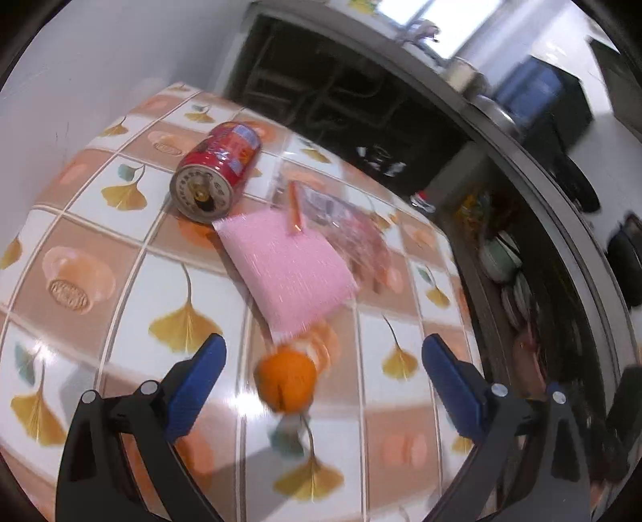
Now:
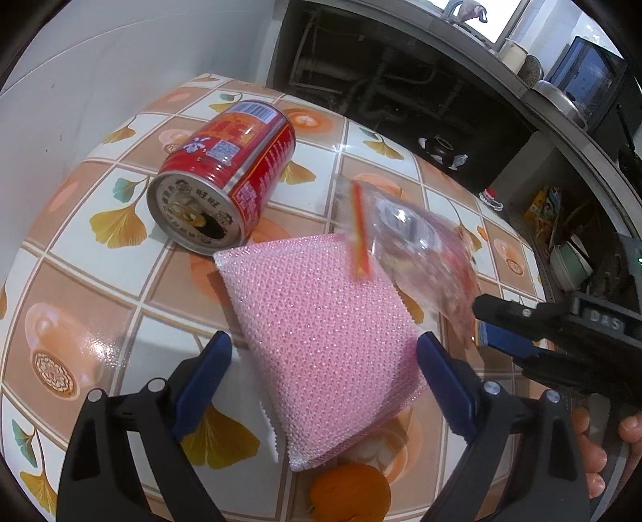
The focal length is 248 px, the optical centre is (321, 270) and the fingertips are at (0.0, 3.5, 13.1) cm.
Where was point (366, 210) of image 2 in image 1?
[299, 196]
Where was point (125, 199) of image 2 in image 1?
[128, 179]
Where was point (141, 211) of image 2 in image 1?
[142, 188]
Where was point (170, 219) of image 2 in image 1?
[181, 195]
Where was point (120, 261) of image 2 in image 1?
[128, 219]
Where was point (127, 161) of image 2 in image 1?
[126, 152]
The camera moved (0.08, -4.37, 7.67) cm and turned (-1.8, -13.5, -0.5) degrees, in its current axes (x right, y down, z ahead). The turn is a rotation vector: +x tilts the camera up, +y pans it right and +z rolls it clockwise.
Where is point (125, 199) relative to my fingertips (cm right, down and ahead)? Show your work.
In image 1: (128, 179)
Lens distortion: too large to triangulate
Estimated depth ≈ 13.1 cm
Right of the camera ≈ -14.0 cm
Down from the camera ≈ -5.1 cm
Offset = (right, down, depth) - fingertips = (-14.0, -5.1, 13.1) - (0.0, 3.5, 13.1) = (-14.0, -8.6, 0.0) cm
Would the fingertips close on that exact spot? no
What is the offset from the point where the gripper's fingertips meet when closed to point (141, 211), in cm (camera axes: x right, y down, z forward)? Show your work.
In image 1: (142, 188)
Lens distortion: too large to triangulate
Estimated depth ≈ 13.2 cm
Right of the camera ≈ -12.2 cm
Down from the camera ≈ -4.0 cm
Offset = (right, down, depth) - fingertips = (-12.2, -4.0, 13.2) - (0.0, 3.5, 13.1) = (-12.2, -7.5, 0.1) cm
Would the fingertips close on that exact spot? no
